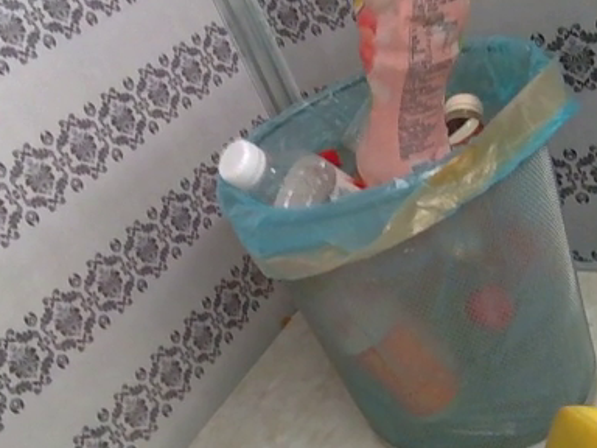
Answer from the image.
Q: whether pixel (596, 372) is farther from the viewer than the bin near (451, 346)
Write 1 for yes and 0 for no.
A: 1
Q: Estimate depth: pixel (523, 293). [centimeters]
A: Roughly 44.6 cm.
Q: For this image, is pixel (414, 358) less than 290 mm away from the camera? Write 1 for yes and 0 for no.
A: 0
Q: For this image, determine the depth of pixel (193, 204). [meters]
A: Close to 0.726 m.
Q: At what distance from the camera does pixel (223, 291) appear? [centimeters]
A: I'd estimate 75.7 cm.
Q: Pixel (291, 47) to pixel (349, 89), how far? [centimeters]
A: 21.2 cm
